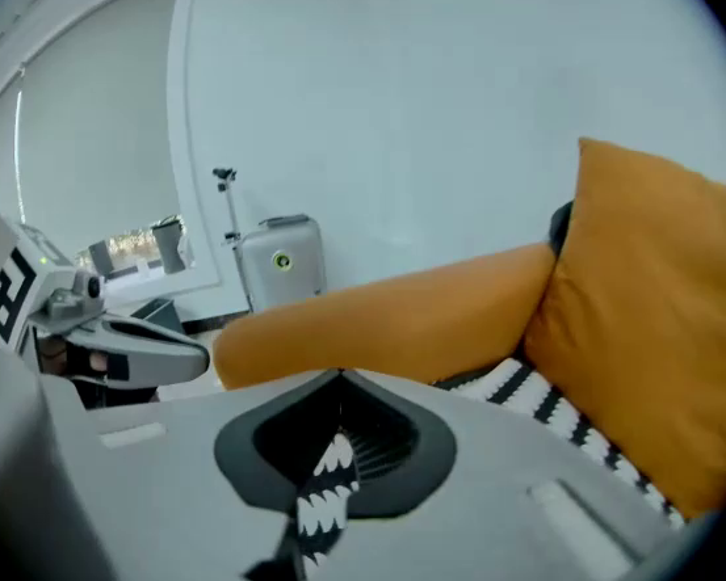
Which is closer to the camera if you compare pixel (215, 300) and pixel (236, 175)?
A. pixel (236, 175) B. pixel (215, 300)
A
I want to know how far pixel (343, 129) is from the camera.
A. 73 cm B. 50 cm C. 35 cm
A
Estimate depth: pixel (236, 146).
A. 67 cm B. 108 cm
A
i need the depth for pixel (298, 218)
A. 69 cm B. 185 cm C. 113 cm
A
depth of pixel (233, 138)
A. 46 cm B. 65 cm C. 32 cm
B
